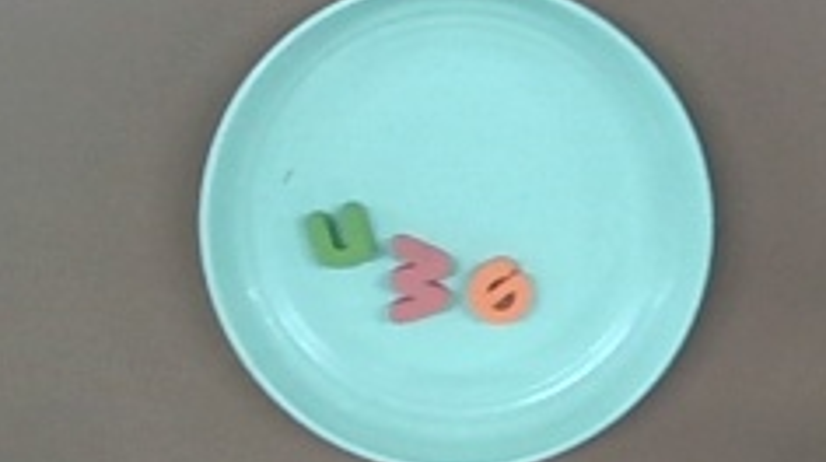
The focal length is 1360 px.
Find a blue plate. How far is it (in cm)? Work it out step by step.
Location: (467, 110)
Opposite edges: (201, 225), (712, 225)
Span in pixels = 712 − 201 = 511 px
Real span ≈ 19.9 cm
Distance from the camera = focal length × real span / span in pixels = 1360 × 19.9 / 511 = 53.0 cm
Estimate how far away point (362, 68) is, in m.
0.532
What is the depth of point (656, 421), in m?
0.567
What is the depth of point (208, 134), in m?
0.545
